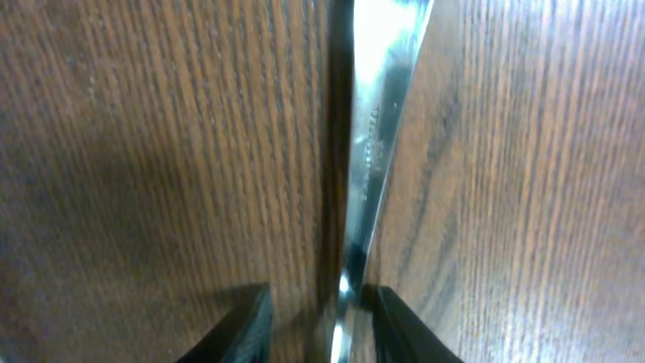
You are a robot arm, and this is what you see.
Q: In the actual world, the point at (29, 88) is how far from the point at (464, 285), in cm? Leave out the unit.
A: 12.4
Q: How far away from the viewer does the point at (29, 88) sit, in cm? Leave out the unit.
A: 7.6
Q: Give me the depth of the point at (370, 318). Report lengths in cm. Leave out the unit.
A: 9.9
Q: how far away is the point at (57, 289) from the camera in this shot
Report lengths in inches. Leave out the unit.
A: 3.7
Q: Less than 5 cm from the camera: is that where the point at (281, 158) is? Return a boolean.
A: false
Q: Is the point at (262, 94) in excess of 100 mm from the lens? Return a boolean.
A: false
